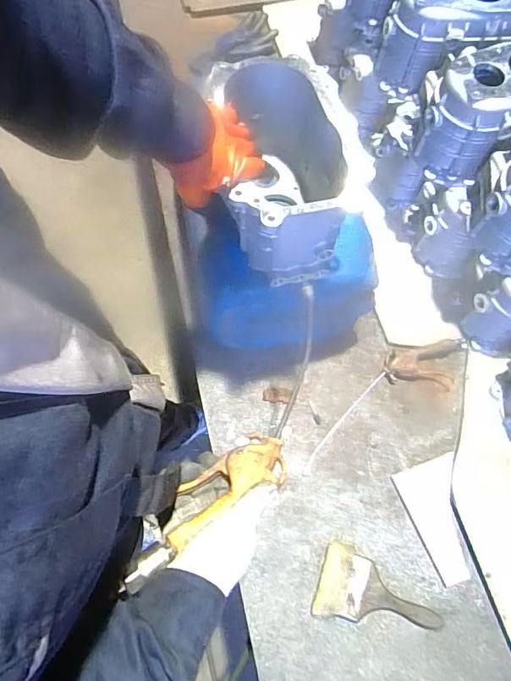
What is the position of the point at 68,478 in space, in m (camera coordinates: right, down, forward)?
(-0.082, 0.061, 0.209)

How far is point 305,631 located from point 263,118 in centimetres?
78.2

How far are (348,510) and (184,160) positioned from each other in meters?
0.614

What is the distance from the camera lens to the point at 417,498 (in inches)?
31.61

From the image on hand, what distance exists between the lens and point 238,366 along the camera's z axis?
888mm

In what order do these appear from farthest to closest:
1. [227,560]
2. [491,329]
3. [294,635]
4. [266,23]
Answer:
[266,23]
[491,329]
[294,635]
[227,560]

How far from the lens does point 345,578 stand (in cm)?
74.1

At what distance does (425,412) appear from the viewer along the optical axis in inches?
33.73

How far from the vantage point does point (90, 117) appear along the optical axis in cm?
35.3

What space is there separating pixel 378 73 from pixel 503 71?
26.5 cm

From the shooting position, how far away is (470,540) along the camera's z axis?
2.549 feet

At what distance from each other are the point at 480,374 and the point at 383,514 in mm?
315

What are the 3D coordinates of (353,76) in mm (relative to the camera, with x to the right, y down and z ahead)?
(200, -540, 970)

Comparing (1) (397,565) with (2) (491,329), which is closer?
(1) (397,565)

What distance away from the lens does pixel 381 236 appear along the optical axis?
0.998 metres

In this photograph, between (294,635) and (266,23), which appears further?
(266,23)

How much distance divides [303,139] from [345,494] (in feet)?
1.877

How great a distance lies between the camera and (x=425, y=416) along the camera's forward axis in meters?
0.854

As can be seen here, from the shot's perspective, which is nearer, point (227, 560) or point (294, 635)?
point (227, 560)

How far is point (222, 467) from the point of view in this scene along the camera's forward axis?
44.4 centimetres

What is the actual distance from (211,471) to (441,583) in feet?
1.746

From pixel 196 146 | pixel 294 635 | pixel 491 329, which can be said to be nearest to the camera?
pixel 196 146

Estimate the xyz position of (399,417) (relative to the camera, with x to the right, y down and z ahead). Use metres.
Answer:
(0.259, 0.139, 0.853)
